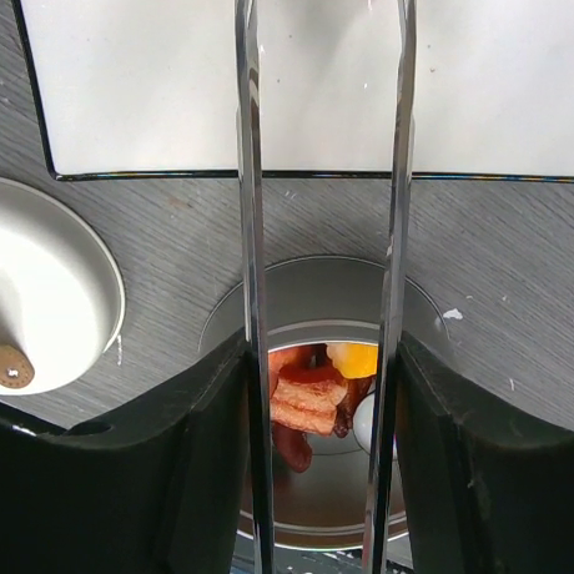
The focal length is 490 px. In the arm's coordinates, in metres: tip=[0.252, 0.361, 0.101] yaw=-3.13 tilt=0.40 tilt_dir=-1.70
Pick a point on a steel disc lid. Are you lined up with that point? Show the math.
Steel disc lid: pixel (53, 298)
Going straight down, the gripper lands at: (314, 231)
Gap right in the picture ≈ -0.116 m
Gap up in the picture ≈ -0.020 m
Picture right, in the arm's axes = (cos(yaw), sin(yaw)) = (cos(-3.13), sin(-3.13)) = (-1.000, -0.012)
Picture up, in the arm's axes = (-sin(yaw), cos(yaw)) = (0.012, -1.000)
Move = gap right × picture right + gap up × picture up = -0.116 × (-1.000, -0.012) + (-0.020) × (0.012, -1.000) = (0.116, 0.021) m
Target = tip + move = (0.252, 0.361) + (0.116, 0.021) = (0.368, 0.382) m
Length of the move = √(0.116² + 0.021²) = 0.118 m
Lined up (within 0.02 m)? 0.118 ≥ 0.02, so no
